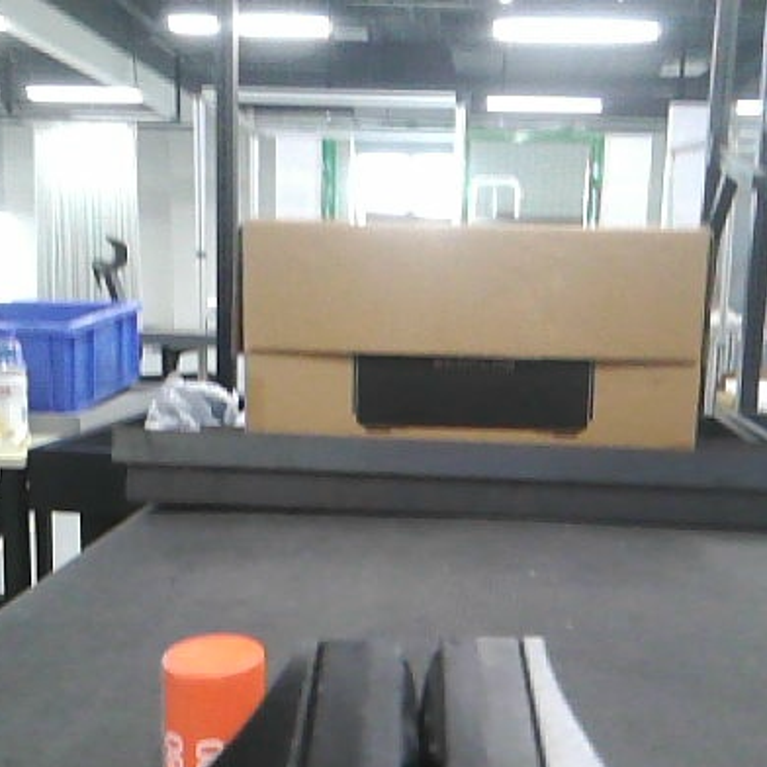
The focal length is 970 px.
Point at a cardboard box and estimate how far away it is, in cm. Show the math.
Location: (449, 333)
Edges: (243, 328), (700, 339)
Apparent size = √((700 - 243)² + (339 - 328)²) = 457 px
True size ≈ 47.1 cm
Distance = focal length · true size / apparent size = 970 · 47.1 / 457 = 100.0 cm
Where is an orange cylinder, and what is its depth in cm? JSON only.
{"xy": [214, 674], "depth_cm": 41.9}
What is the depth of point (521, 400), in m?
0.985
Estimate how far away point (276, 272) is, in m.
0.961
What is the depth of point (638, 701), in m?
0.576
